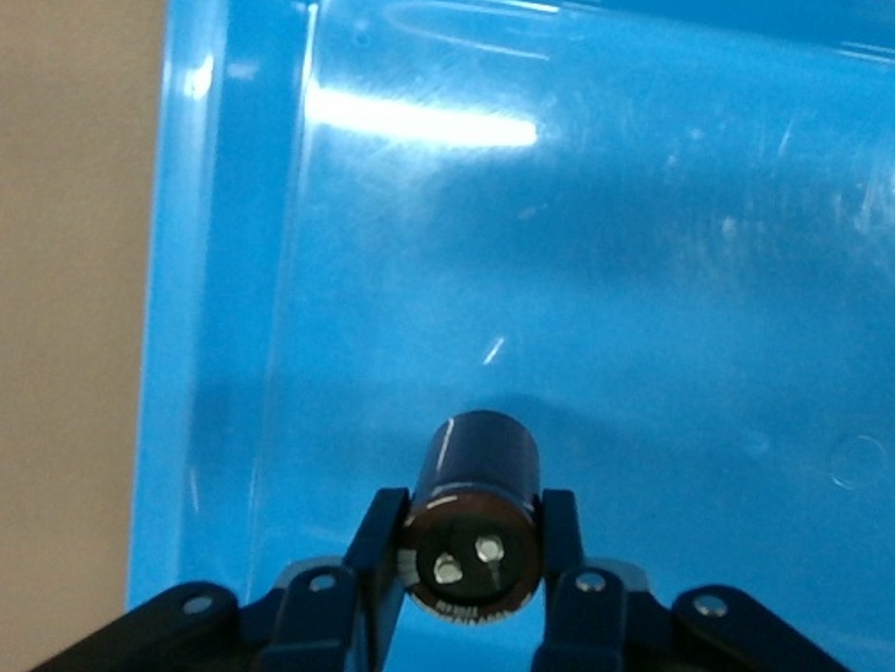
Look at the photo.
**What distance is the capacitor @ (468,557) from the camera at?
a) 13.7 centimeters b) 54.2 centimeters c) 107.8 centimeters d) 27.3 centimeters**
a

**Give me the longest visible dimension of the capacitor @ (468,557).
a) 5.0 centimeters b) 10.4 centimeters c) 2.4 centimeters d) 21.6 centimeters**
a

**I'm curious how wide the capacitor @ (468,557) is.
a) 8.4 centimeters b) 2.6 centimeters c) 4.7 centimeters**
b

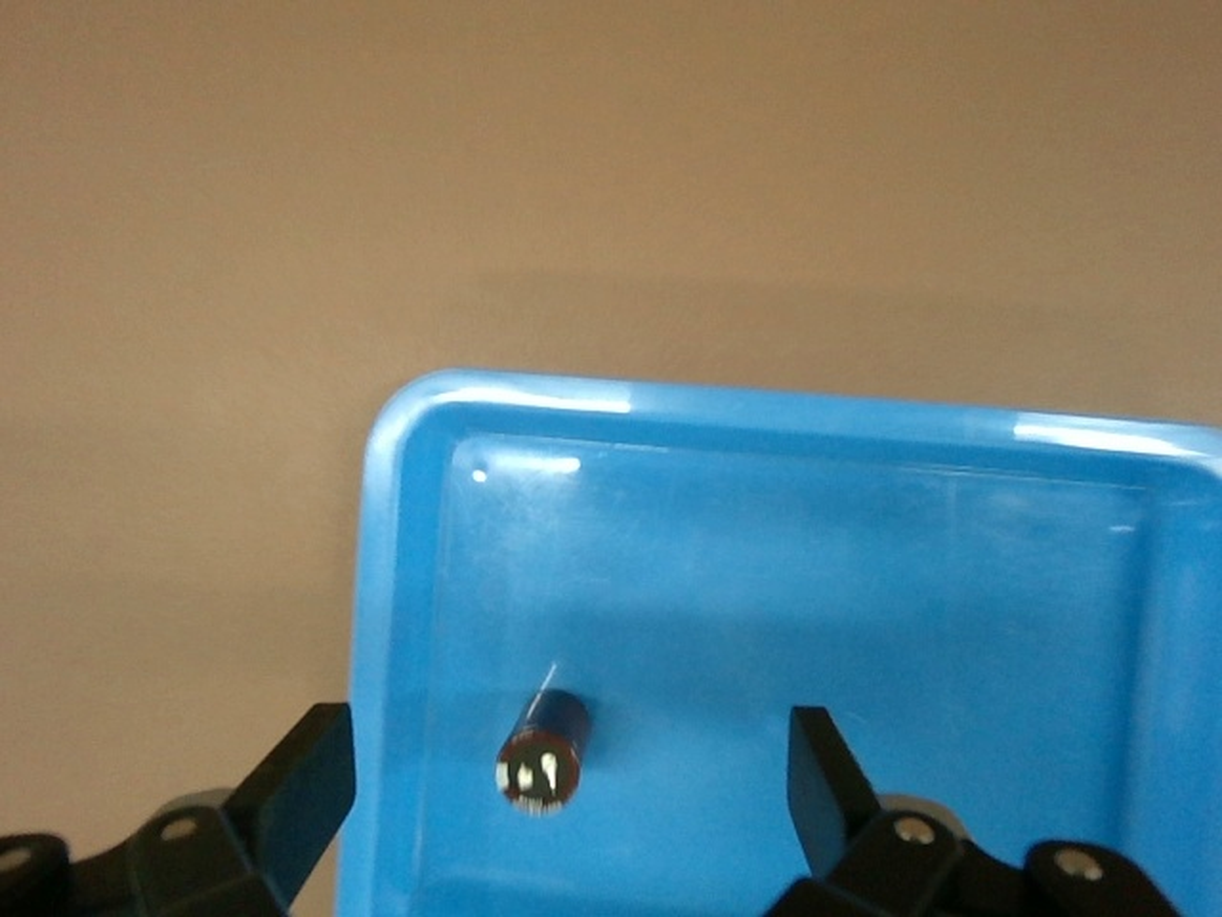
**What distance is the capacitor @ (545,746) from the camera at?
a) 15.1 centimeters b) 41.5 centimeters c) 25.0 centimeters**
c

